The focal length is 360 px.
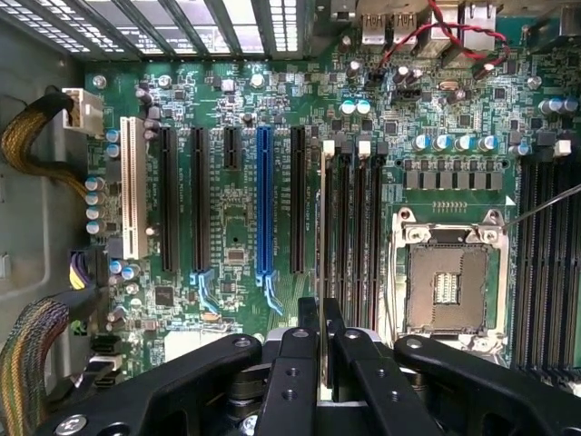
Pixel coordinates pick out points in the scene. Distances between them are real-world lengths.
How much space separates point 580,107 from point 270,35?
0.637 feet

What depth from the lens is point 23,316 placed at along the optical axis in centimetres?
15.6

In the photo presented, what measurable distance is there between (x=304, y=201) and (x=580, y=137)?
0.176 metres

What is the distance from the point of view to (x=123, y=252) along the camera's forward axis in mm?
226

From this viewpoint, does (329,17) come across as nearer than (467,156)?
Yes

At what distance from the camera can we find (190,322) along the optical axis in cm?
23.5

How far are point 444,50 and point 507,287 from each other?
15.2 centimetres

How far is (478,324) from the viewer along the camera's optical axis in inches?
8.97

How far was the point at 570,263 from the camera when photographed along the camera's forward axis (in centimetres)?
22.1

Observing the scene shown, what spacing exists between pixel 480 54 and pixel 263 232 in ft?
0.523

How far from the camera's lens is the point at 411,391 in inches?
3.21

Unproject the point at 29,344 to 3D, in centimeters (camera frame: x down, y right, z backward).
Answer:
(5.3, -11.3, -15.3)

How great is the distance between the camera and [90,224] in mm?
222

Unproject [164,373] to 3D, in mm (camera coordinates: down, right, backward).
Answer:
(39, -32, -91)

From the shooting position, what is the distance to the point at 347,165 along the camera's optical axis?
0.219m

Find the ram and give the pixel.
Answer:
(321, 227)

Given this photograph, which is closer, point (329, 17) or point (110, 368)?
point (329, 17)

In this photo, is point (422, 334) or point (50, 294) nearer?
point (50, 294)

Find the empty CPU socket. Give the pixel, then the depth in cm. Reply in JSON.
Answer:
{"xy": [448, 283], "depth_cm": 22.7}
